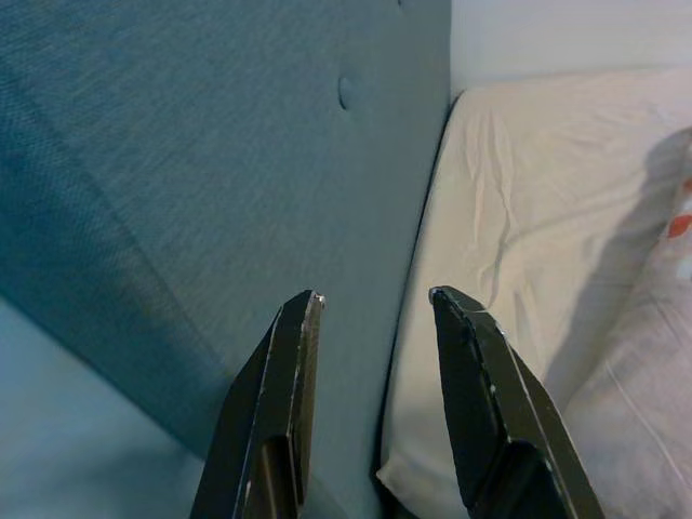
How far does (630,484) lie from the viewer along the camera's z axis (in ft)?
1.124

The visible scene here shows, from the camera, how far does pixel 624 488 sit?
34.5 cm

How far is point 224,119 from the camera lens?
0.598ft

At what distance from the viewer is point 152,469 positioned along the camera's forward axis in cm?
28.2

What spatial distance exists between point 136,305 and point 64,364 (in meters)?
0.093

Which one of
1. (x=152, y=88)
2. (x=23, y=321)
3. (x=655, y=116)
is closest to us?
(x=152, y=88)

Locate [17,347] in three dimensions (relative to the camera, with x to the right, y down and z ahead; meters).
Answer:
(-0.149, 0.040, 0.198)

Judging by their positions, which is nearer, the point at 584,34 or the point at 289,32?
the point at 289,32

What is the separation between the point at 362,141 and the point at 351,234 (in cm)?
8.0

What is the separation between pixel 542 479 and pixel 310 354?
45 mm

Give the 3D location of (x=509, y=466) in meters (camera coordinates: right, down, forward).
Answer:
(0.026, 0.033, 0.070)

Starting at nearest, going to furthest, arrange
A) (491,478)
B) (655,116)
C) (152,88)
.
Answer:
(491,478)
(152,88)
(655,116)

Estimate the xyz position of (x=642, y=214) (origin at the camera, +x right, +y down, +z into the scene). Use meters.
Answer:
(0.419, -0.063, 0.622)

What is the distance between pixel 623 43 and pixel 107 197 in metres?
1.006

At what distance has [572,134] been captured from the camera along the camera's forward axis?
31.05 inches

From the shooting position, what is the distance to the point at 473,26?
2.841 feet

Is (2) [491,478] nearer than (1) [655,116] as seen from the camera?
Yes

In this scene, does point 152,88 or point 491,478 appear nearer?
point 491,478

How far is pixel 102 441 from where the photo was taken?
24.4 centimetres

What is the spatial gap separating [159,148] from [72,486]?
0.192 meters

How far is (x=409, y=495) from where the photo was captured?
46.6cm

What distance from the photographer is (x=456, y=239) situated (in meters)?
0.670

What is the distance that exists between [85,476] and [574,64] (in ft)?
3.314
